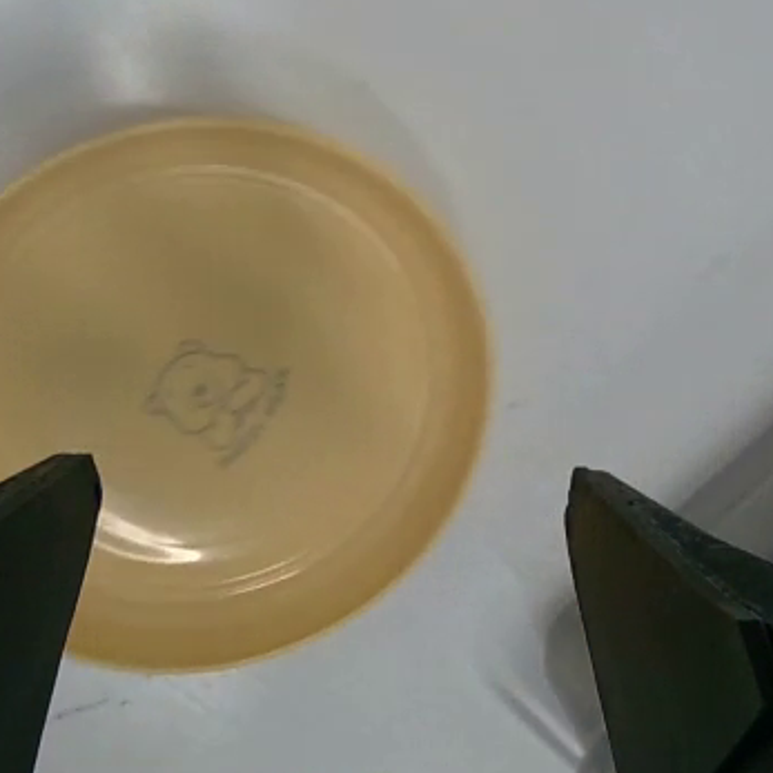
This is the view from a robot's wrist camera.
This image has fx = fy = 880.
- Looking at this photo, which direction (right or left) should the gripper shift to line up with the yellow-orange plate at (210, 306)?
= left
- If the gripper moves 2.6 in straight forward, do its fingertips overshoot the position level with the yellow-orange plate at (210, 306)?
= no
